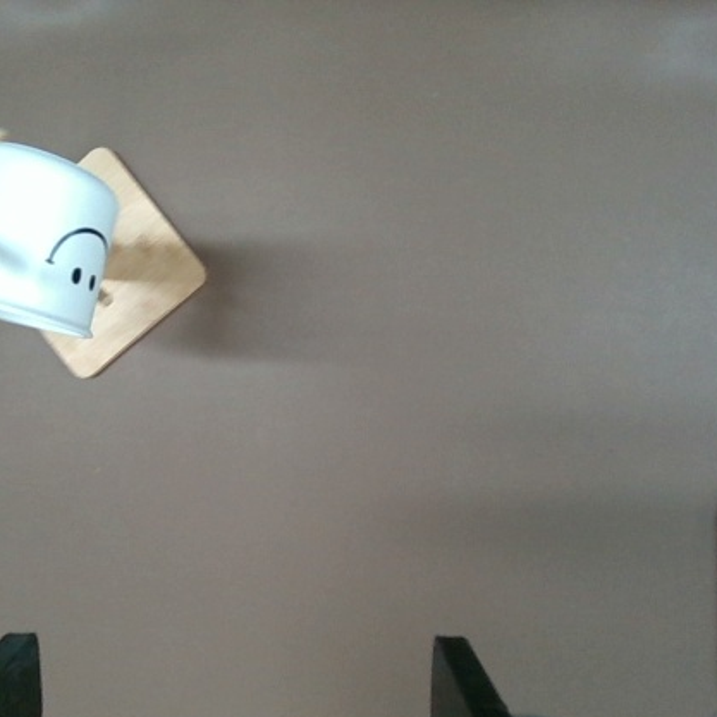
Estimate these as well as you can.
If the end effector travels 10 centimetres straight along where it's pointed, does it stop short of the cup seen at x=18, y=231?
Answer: yes
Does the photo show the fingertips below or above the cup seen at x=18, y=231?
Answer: below
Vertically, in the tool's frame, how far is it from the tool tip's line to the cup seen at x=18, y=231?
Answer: 14.4 centimetres up
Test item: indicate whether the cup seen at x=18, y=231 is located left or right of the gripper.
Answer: left
